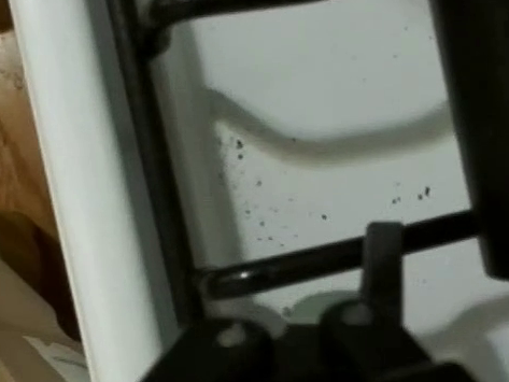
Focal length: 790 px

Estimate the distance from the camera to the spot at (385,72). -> roughly 8.6 inches
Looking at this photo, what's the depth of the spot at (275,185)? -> roughly 8.5 inches
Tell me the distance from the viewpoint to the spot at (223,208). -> roughly 8.4 inches
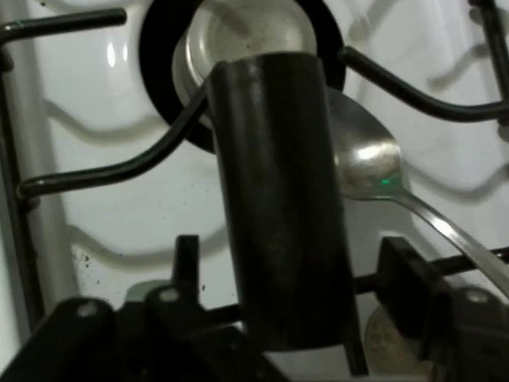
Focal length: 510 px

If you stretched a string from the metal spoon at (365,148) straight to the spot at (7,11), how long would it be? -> roughly 6.8 inches
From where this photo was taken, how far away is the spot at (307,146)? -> roughly 6.2 inches
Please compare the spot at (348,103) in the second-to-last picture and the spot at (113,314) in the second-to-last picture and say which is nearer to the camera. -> the spot at (113,314) in the second-to-last picture
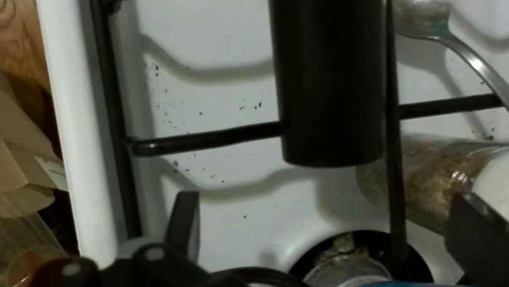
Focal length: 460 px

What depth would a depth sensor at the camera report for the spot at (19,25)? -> roughly 39.9 inches
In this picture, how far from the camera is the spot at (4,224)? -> roughly 14.2 inches
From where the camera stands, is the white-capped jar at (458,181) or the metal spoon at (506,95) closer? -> the white-capped jar
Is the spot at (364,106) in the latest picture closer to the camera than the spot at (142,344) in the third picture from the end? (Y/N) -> Y
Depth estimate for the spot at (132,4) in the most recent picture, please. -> roughly 8.4 inches
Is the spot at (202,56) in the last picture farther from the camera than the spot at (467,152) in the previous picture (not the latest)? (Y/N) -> N
